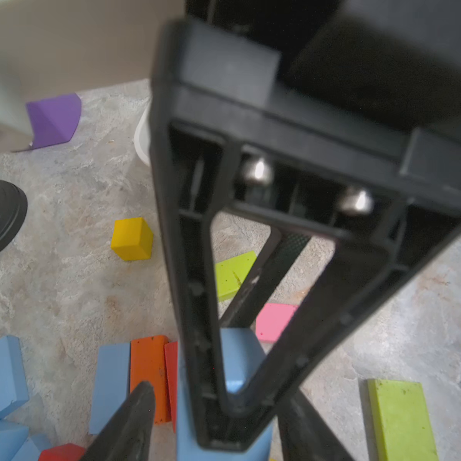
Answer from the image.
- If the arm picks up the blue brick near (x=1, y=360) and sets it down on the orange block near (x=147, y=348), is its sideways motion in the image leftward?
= no
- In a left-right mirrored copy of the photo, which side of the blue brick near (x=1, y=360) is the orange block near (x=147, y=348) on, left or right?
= left
